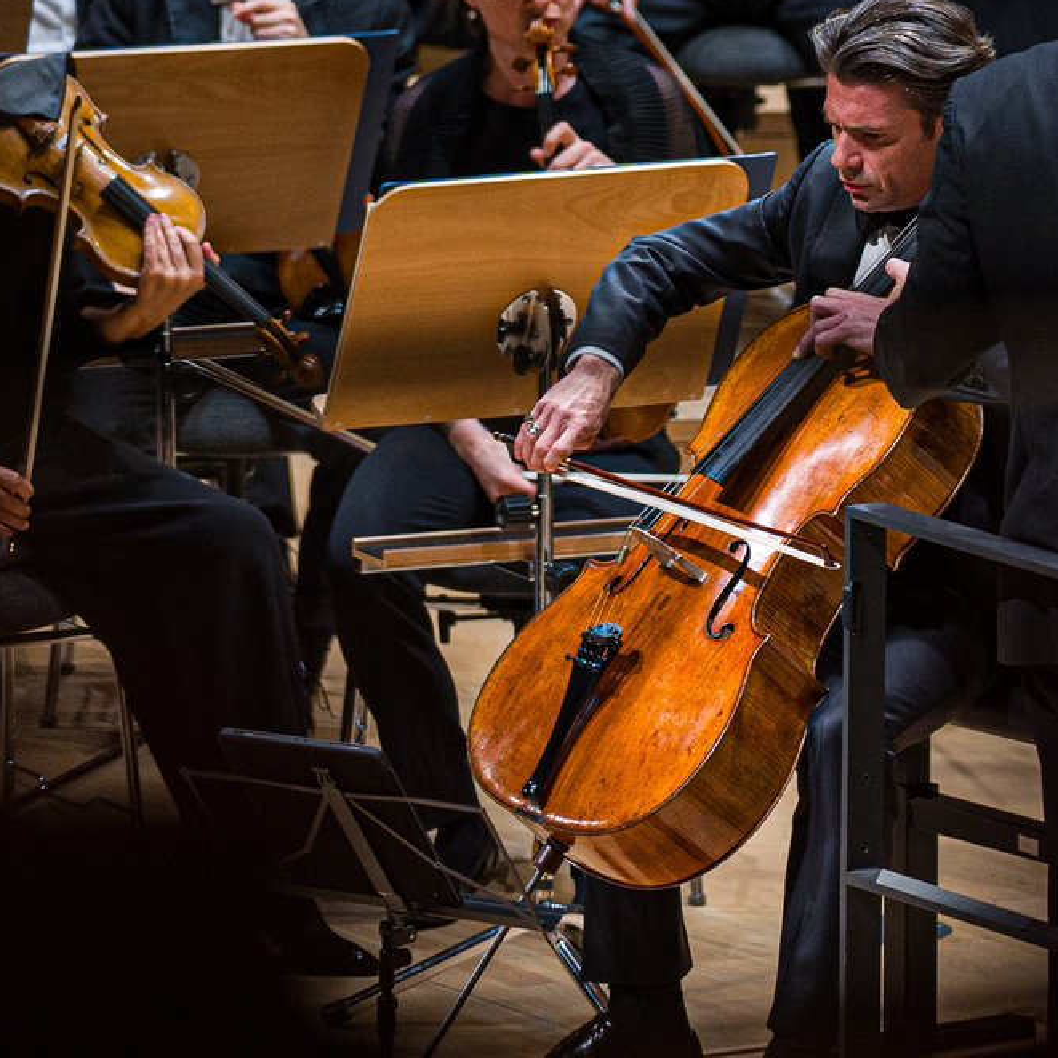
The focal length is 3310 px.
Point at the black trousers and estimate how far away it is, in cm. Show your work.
Pixel: (810, 887)
Opposite edges: (668, 983), (975, 612)
Size in the image = √((975 − 668)² + (983 − 612)²) = 482 px
Real size ≈ 57.5 cm
Distance from the camera = focal length × real size ÷ size in the image = 3310 × 57.5 ÷ 482 = 394.9 cm
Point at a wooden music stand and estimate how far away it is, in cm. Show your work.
Pixel: (492, 268)
Opposite edges: (333, 360), (741, 199)
Size in the image = √((741 − 333)² + (360 − 199)²) = 439 px
Real size ≈ 55.2 cm
Distance from the camera = focal length × real size ÷ size in the image = 3310 × 55.2 ÷ 439 = 416.2 cm
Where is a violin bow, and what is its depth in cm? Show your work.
Pixel: (48, 309)
Opposite edges: (10, 567), (74, 95)
Size in the image = √((74 − 10)² + (567 − 95)²) = 476 px
Real size ≈ 61.9 cm
Distance from the camera = focal length × real size ÷ size in the image = 3310 × 61.9 ÷ 476 = 430.4 cm
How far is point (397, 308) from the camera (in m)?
4.118
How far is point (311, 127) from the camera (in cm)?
444.8
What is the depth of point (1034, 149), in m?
3.377
